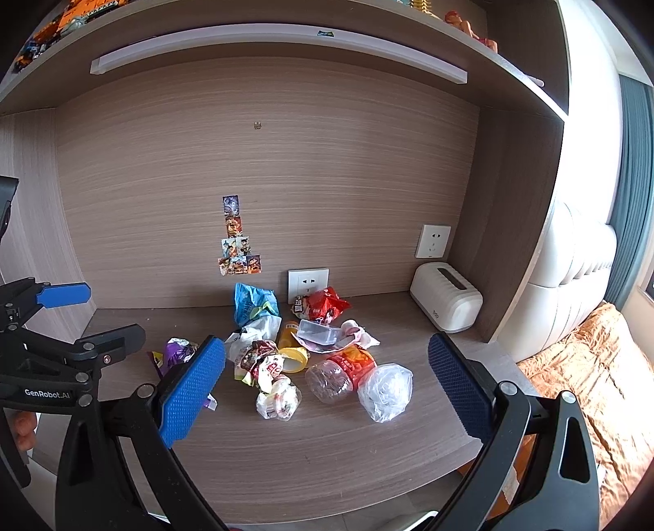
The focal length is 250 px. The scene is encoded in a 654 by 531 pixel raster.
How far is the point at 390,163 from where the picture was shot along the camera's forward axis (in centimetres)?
44.4

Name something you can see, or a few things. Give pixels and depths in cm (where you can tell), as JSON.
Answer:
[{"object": "squashed clear bottle", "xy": [337, 373]}, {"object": "red packet", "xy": [323, 307], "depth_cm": 47.4}, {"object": "balled clear plastic bag", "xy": [384, 391]}, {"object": "wall socket", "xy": [307, 285], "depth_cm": 53.0}, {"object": "white toaster", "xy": [446, 296], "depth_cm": 47.4}, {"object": "yellow tub", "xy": [292, 352], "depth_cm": 37.2}]

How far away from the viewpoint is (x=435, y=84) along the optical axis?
13.51 inches

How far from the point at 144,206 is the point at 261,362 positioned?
349mm

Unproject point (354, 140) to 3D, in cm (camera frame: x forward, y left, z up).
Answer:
(40.7, -5.1, 22.8)

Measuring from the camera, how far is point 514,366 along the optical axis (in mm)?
402

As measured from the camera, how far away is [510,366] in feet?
1.33

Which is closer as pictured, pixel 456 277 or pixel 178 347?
pixel 178 347

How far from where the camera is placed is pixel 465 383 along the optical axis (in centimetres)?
7.5

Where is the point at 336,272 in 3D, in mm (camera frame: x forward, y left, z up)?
(544, -22, -10)

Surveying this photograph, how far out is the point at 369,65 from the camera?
31.8 cm

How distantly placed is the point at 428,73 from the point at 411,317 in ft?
1.63

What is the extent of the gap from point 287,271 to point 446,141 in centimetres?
43.9

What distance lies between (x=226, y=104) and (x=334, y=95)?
181 millimetres

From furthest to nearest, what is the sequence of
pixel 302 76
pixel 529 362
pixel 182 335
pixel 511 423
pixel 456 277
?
pixel 529 362, pixel 456 277, pixel 182 335, pixel 302 76, pixel 511 423

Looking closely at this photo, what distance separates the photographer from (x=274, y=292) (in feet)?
1.75

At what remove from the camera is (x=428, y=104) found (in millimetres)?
390

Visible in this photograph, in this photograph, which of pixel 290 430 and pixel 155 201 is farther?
pixel 155 201
